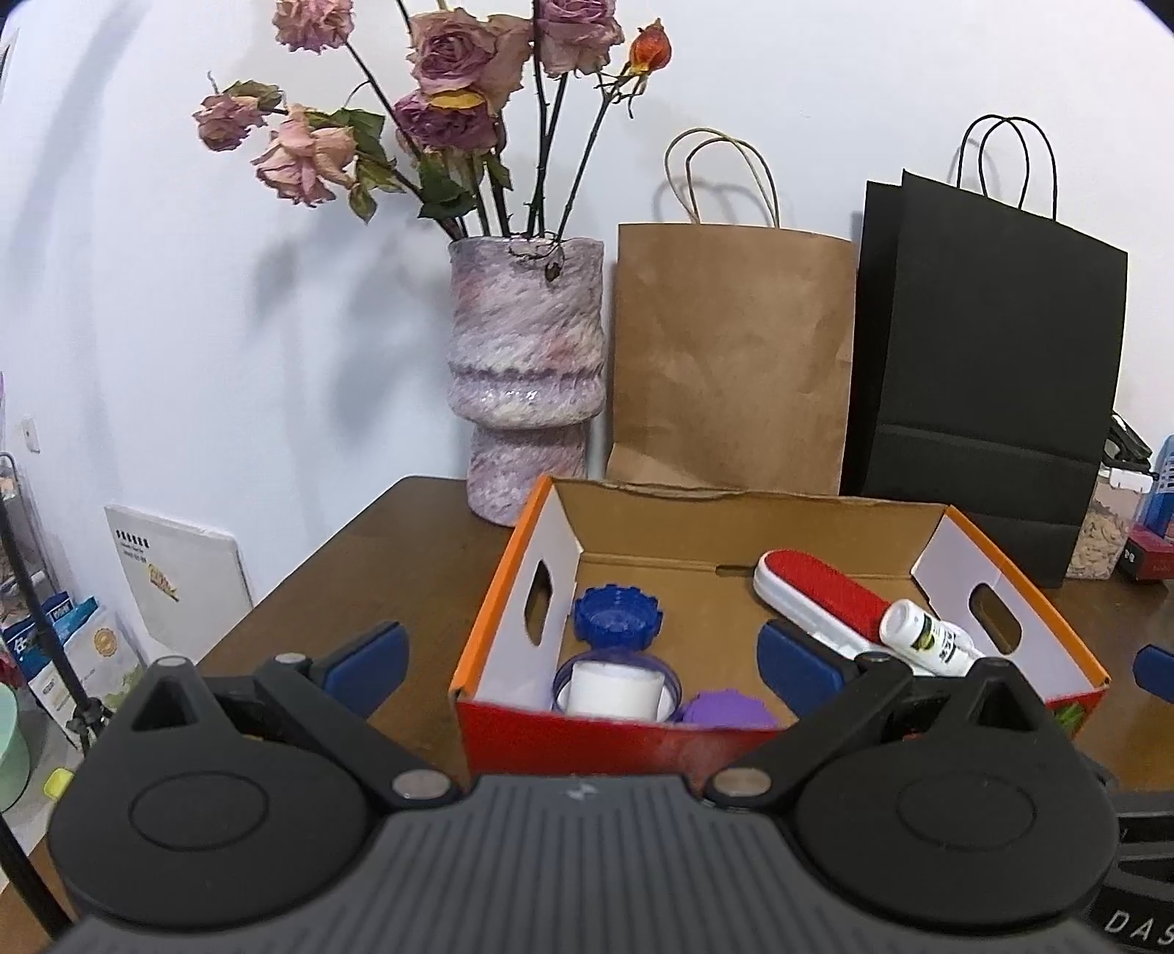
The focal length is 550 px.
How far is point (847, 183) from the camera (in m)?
0.398
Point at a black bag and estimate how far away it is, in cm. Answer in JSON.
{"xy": [988, 312], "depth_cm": 32.3}
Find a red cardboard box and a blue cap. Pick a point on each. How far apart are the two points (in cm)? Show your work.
Red cardboard box: at (690, 548), depth ≈ 40.7 cm
Blue cap: at (613, 617), depth ≈ 32.1 cm
Difference in the image plane ≈ 7.0 cm
Depth difference = 40.7 − 32.1 = 8.6 cm
Distance = √(difference in the image plane² + depth difference²) = √(7.0² + 8.6²) = 11.1 cm
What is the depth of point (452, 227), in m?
0.384
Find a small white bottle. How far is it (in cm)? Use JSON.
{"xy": [943, 647], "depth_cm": 25.6}
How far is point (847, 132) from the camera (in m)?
0.377
